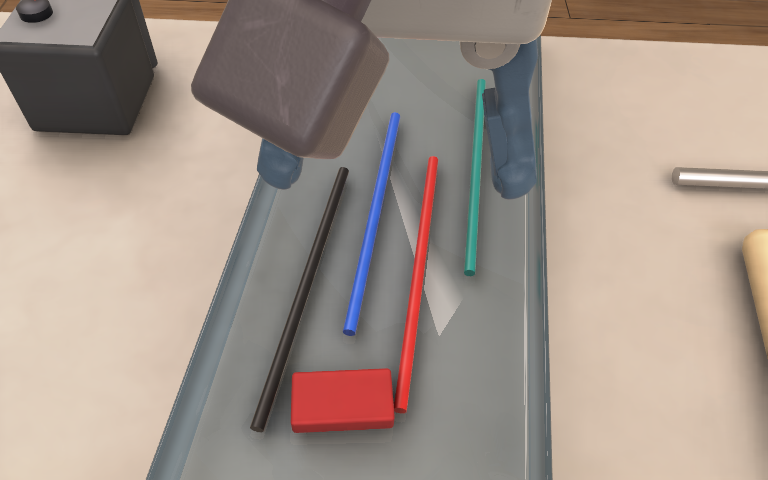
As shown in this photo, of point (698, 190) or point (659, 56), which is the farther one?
point (659, 56)

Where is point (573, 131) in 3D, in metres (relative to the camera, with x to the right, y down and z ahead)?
(0.138, -0.079, 0.457)

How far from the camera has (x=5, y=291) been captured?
0.357 meters

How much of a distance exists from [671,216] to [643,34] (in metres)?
1.611

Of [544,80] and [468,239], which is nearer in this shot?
[468,239]

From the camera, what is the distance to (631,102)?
47.9cm

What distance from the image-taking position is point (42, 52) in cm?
38.5

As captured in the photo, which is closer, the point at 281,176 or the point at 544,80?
the point at 281,176

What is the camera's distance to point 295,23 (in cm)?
9.8

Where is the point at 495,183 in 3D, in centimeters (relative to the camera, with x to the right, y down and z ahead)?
(4.2, -2.1, 23.5)

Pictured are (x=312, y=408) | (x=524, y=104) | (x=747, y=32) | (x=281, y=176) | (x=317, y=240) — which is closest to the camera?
(x=524, y=104)

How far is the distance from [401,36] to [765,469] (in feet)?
0.930

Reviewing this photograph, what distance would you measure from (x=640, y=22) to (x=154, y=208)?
1.811 metres

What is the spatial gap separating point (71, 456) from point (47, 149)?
0.224 m

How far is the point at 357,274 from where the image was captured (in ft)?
1.179

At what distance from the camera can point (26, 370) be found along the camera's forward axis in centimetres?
32.7

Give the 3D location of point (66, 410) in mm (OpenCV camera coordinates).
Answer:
(-160, 86, 315)

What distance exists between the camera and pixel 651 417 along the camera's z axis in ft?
1.056

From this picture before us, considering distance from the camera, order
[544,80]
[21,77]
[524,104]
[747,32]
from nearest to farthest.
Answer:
[524,104] < [21,77] < [544,80] < [747,32]

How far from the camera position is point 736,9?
1902mm

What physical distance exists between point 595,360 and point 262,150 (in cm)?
22.0

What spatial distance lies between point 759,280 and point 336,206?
0.825 ft

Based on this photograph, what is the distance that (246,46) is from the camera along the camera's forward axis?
10.0 cm
